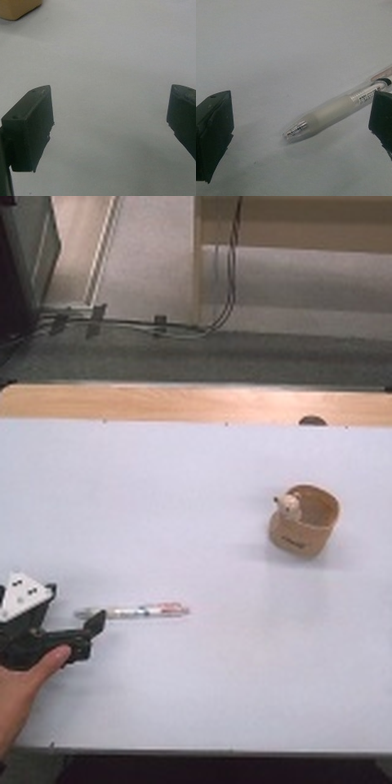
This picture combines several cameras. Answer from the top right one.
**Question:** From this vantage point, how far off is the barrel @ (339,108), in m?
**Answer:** Somewhere near 0.134 m.

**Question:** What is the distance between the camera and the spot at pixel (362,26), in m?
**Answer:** Maybe 0.204 m.

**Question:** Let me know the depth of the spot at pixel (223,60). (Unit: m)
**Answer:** 0.144 m.

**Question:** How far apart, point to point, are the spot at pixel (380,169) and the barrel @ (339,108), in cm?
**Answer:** Best guess: 4.7 cm.

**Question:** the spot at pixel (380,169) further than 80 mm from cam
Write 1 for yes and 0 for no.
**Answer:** 1

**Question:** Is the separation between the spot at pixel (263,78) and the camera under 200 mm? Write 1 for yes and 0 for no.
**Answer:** 1

